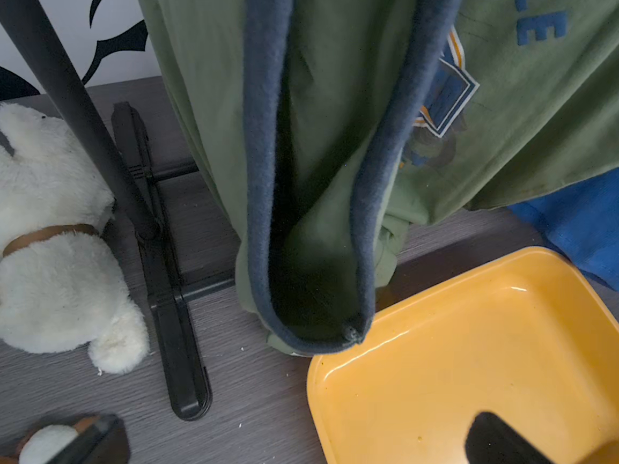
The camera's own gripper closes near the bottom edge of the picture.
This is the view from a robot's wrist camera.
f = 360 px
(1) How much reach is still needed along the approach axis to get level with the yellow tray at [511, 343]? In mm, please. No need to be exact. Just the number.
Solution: 274
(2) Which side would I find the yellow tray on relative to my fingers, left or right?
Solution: right
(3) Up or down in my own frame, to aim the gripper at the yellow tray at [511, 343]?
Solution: down
